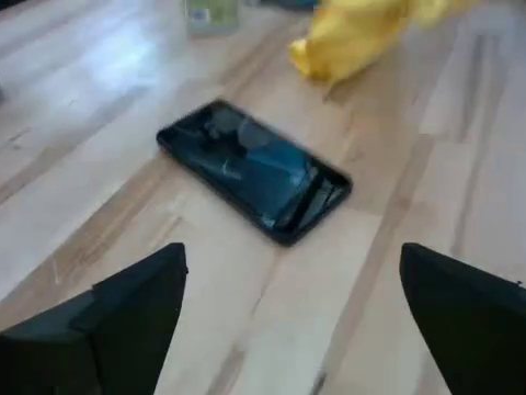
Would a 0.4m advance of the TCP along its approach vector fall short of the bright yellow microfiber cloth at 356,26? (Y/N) N
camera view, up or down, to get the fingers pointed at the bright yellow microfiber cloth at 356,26 Up
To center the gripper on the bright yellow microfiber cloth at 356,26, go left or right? Right
